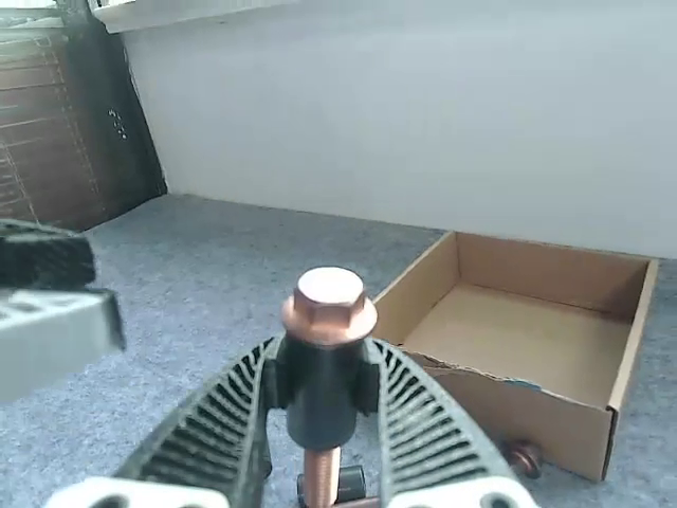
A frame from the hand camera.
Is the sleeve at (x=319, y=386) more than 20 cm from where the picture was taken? no
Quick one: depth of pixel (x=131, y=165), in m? 0.774 m
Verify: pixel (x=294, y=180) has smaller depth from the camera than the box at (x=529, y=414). no
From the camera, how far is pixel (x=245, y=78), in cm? 59.4 cm
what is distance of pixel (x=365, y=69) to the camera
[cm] 49.6 cm
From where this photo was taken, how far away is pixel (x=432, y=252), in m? 0.372 m
